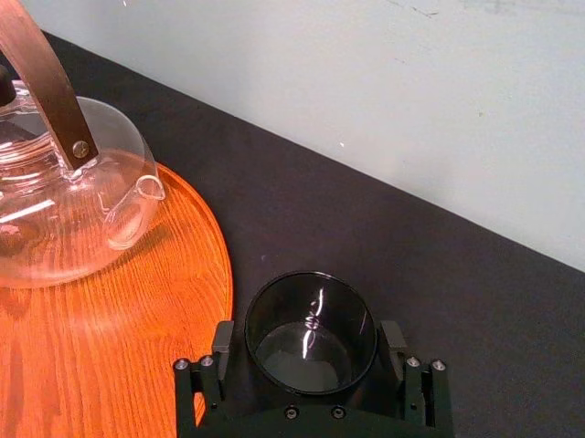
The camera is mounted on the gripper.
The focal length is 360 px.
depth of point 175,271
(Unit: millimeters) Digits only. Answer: 255
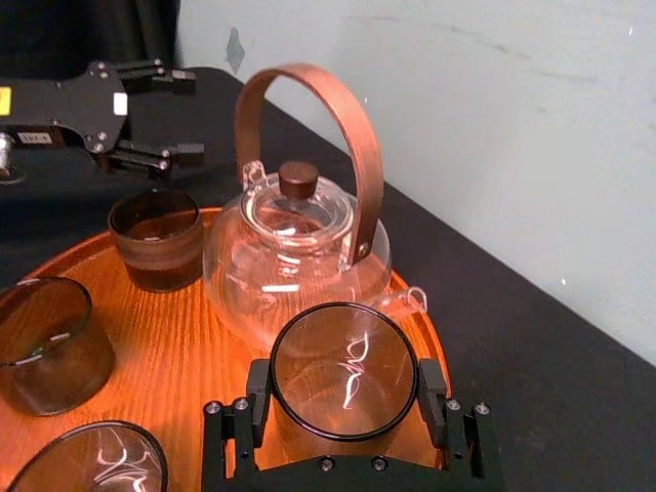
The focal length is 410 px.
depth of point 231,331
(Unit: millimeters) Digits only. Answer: 295
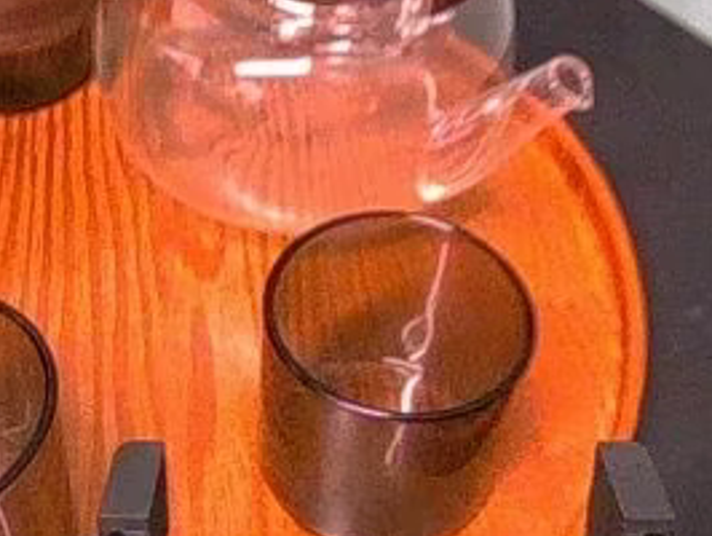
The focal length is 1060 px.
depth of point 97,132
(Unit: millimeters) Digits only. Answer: 381
